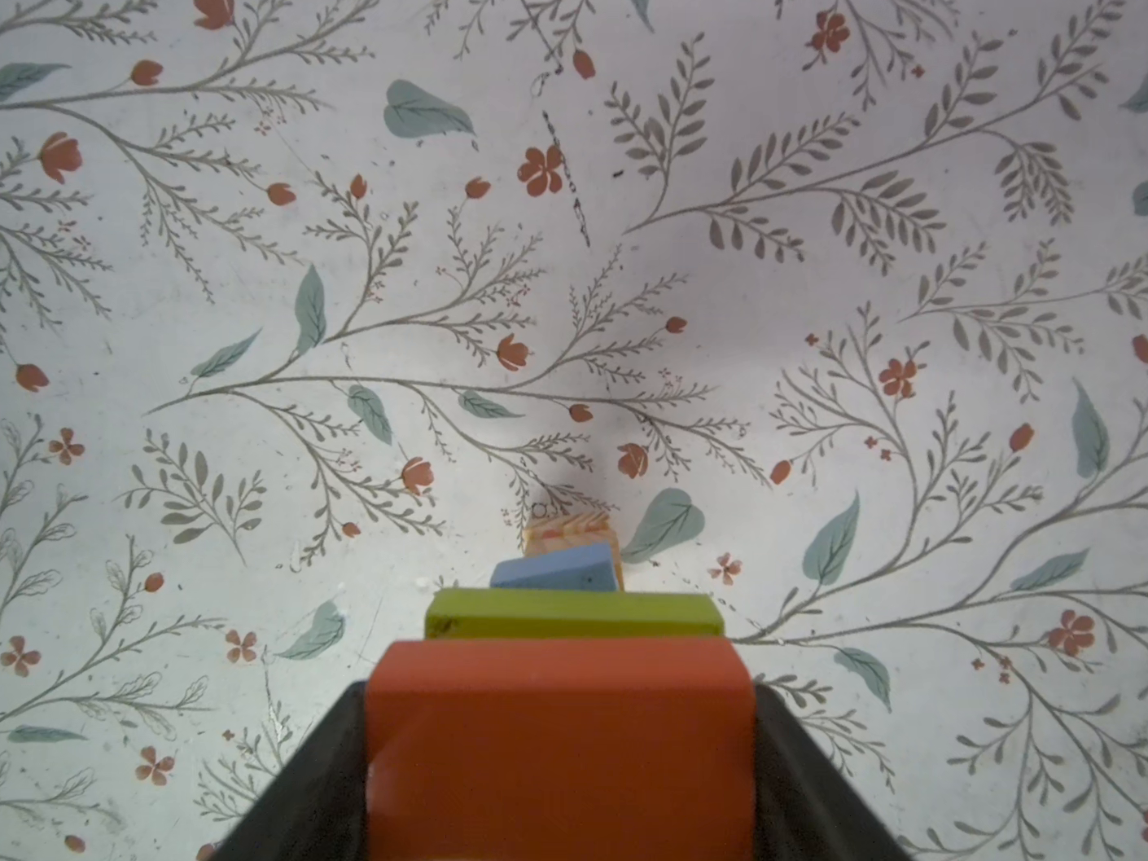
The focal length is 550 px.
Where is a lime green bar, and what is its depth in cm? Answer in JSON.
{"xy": [472, 612], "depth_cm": 10.8}
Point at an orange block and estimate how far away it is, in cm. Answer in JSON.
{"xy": [559, 755], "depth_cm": 8.1}
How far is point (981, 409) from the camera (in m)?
0.19
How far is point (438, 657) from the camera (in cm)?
8.9
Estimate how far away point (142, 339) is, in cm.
19.6
